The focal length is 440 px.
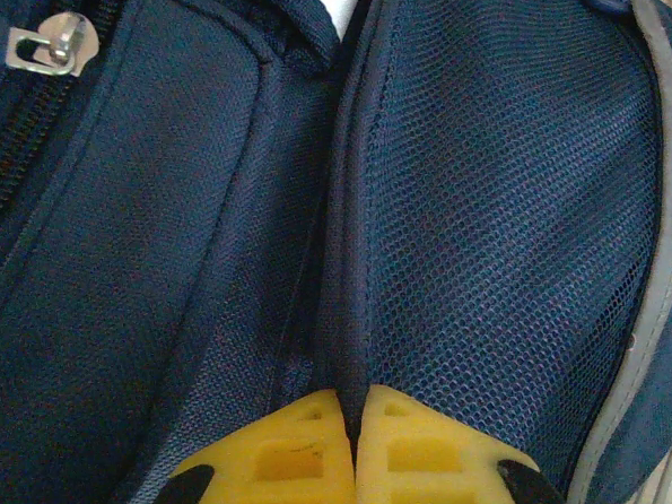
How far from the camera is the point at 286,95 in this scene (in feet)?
0.375

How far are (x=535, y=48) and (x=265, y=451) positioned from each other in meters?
0.123

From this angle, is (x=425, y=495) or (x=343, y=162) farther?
(x=343, y=162)

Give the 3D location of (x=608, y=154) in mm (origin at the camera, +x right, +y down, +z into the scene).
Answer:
(76, -27, 119)

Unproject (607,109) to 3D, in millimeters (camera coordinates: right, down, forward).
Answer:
(77, -40, 121)

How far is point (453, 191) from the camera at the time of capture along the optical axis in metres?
0.100

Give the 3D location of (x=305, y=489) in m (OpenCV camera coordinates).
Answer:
(-0.004, 0.032, 0.059)

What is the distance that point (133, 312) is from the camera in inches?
3.81

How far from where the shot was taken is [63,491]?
89mm

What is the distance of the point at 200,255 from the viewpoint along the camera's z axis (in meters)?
0.103

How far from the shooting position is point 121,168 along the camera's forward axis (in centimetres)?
10.1

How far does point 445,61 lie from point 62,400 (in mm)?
114

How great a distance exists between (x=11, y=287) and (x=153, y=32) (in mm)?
66

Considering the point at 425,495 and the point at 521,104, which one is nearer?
the point at 425,495

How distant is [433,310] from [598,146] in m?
0.070

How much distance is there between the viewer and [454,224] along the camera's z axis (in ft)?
0.323

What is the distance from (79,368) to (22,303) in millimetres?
18

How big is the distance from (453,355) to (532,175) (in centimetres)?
5.0

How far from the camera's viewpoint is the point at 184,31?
0.109 meters

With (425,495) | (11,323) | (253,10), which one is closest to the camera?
(425,495)

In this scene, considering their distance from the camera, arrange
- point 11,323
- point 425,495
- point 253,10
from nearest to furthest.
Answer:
1. point 425,495
2. point 11,323
3. point 253,10

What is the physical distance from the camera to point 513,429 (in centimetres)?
9.9

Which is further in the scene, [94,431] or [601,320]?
[601,320]
